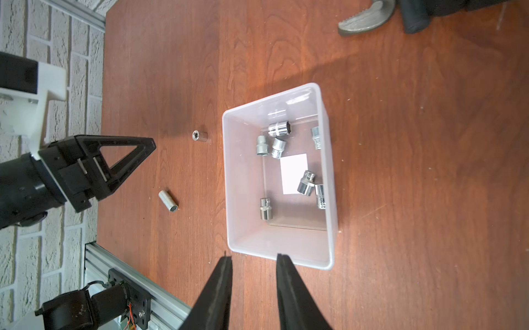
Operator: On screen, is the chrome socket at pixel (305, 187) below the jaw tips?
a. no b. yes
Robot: a
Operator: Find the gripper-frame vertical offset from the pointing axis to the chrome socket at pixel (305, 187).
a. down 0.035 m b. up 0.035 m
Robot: a
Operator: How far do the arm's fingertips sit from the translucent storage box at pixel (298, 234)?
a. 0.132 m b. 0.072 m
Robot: a
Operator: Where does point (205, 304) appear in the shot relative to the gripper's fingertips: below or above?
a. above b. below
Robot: b
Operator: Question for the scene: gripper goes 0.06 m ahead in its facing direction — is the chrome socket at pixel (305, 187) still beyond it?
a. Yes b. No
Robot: a
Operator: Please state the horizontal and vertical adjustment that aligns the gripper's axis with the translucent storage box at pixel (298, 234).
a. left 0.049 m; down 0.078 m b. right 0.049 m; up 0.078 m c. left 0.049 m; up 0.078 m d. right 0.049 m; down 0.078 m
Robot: d
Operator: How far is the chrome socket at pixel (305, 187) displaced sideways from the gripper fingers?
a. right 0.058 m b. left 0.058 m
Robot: a
